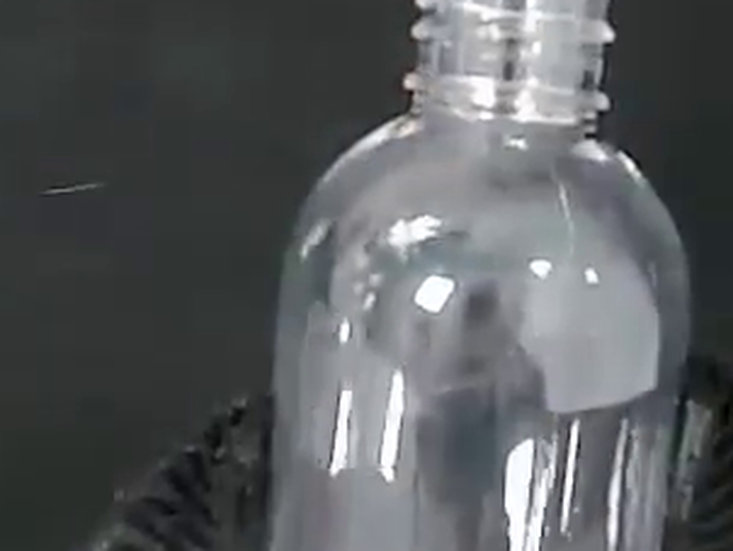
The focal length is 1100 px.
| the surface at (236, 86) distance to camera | 7 in |
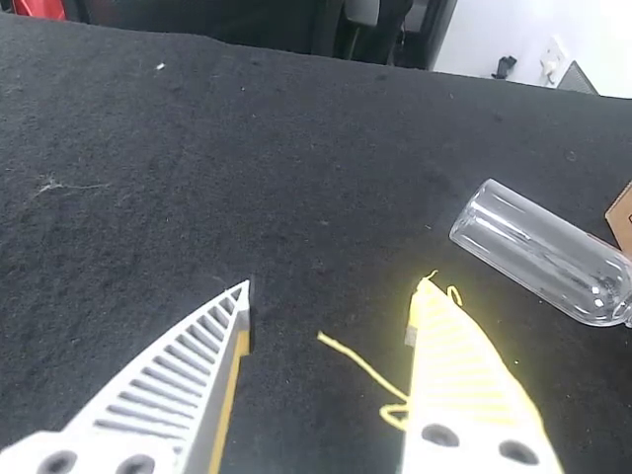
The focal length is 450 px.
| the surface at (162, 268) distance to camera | 9 in |
